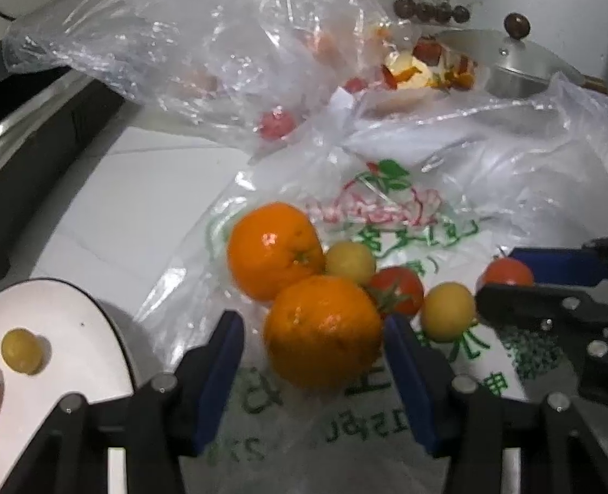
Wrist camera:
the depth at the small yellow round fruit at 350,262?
0.148 meters

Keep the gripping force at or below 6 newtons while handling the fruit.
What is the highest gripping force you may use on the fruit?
You may use at most 6 newtons.

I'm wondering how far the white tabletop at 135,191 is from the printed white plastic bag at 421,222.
0.212 meters

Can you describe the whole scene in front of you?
Two oranges and several small red and yellow round fruits rest on a printed plastic bag spread over a white surface. A white plate with a dark rim holding a small yellowish fruit is on the left, and more clear plastic and a metal lid with a brown knob are at the back. Dark gripper fingers reach in from the bottom and right.

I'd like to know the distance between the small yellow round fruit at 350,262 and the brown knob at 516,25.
0.296 meters

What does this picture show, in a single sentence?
It shows oranges and small round fruits lying on a plastic bag on a white surface, with black gripper parts in the foreground.

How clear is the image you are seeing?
The image is a bit soft and grainy, but the main objects are easy to make out.

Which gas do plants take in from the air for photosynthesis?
Carbon dioxide

